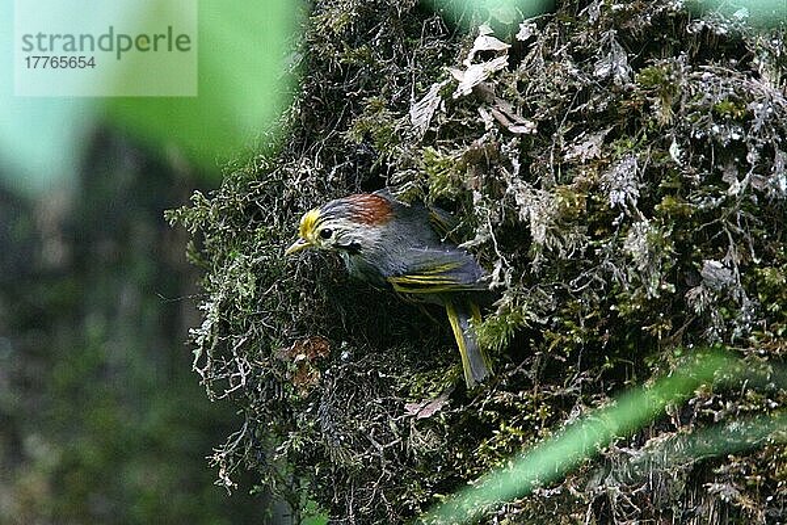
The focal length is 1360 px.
the dead leaf at (476, 75)–the small bird at (403, 259) distance: 89 mm.
depth reading for the small bird at (403, 259): 615 mm.
the dead leaf at (476, 75) distance to camera: 596 mm.
